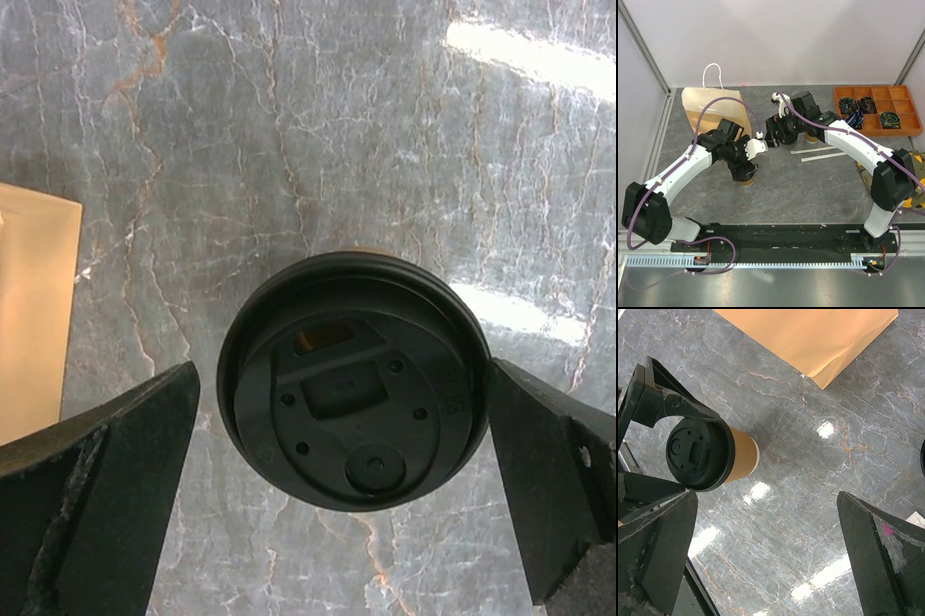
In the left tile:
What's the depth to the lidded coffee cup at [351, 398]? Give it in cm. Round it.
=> 15 centimetres
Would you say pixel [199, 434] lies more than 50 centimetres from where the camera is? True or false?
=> false
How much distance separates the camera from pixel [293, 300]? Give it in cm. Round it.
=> 15 centimetres
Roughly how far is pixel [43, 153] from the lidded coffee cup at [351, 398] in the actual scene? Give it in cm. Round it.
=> 19 centimetres
